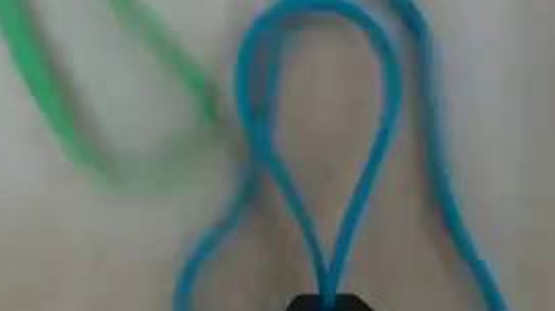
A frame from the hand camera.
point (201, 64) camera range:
10.9cm
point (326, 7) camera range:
11.0cm
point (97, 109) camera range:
10.8cm
